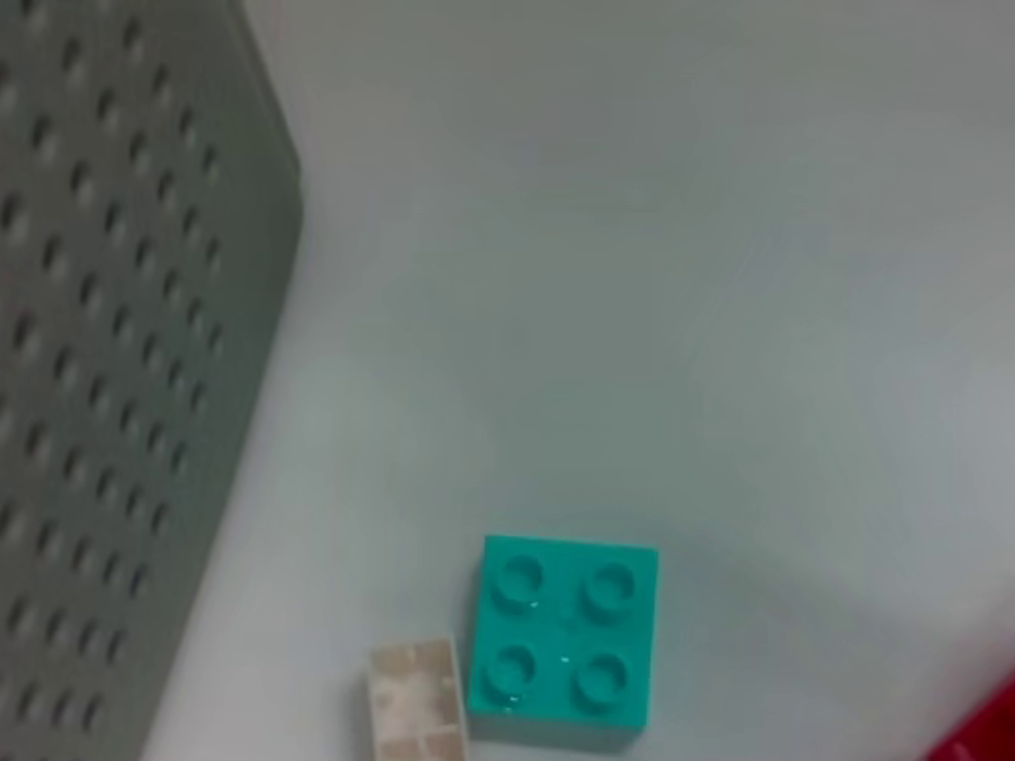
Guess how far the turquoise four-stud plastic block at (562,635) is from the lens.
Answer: 20.8 centimeters.
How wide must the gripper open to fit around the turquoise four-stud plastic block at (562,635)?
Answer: 3.0 centimeters.
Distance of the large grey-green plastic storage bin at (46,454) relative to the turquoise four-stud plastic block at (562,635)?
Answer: 9.3 centimeters.
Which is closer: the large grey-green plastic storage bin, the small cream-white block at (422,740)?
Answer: The large grey-green plastic storage bin.
